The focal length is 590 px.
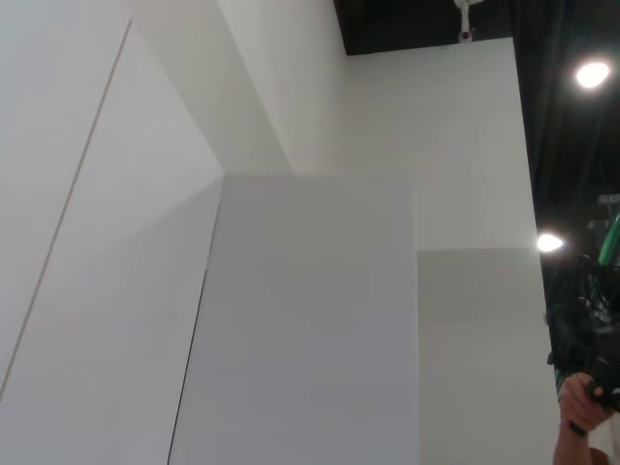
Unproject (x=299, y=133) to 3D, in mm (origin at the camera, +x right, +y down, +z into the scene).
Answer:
(-12, -325, 1870)

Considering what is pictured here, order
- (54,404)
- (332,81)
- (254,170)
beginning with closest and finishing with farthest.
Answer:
(54,404), (254,170), (332,81)

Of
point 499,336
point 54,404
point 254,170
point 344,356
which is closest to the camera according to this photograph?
point 54,404

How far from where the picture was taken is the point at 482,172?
220.6 cm

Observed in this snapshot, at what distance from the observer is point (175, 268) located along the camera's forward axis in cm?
99.3

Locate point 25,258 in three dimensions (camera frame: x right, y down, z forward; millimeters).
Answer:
(-307, 25, 659)

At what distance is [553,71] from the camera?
356.7cm

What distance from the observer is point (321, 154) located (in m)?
2.095

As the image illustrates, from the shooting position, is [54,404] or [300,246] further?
[300,246]

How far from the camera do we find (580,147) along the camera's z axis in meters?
3.959

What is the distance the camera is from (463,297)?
6.420 ft

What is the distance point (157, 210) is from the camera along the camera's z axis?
944 millimetres

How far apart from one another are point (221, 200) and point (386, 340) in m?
0.438

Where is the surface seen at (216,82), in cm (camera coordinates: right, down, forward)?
(-19.0, -33.5, 129.7)

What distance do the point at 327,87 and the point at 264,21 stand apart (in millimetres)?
669

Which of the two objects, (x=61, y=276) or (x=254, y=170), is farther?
(x=254, y=170)

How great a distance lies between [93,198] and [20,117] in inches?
5.91

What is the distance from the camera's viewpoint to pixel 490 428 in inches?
68.09

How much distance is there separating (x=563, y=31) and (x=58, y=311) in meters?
3.438

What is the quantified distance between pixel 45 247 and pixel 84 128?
0.175 metres

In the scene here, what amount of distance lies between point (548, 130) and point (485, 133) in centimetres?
183.0

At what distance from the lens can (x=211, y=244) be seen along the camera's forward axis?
1.139 m

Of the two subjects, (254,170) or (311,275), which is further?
(254,170)
